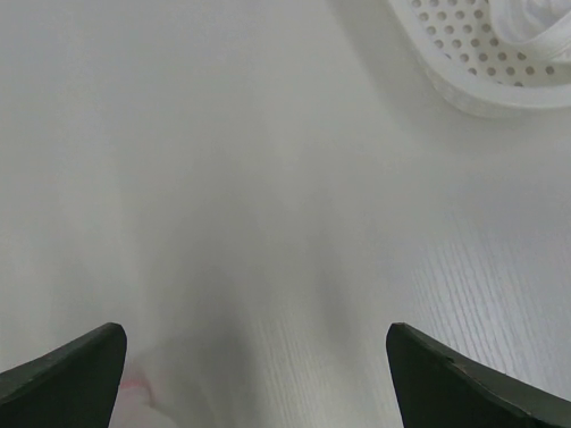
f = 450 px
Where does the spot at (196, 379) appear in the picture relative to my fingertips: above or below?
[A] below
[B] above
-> [A] below
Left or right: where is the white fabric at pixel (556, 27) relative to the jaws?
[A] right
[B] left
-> [A] right
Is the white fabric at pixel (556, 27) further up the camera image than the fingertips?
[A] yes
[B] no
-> [A] yes
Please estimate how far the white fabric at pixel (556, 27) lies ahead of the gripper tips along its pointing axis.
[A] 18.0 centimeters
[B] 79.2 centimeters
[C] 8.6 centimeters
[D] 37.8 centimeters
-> [A] 18.0 centimeters
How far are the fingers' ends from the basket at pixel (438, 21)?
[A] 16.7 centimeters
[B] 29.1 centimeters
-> [B] 29.1 centimeters
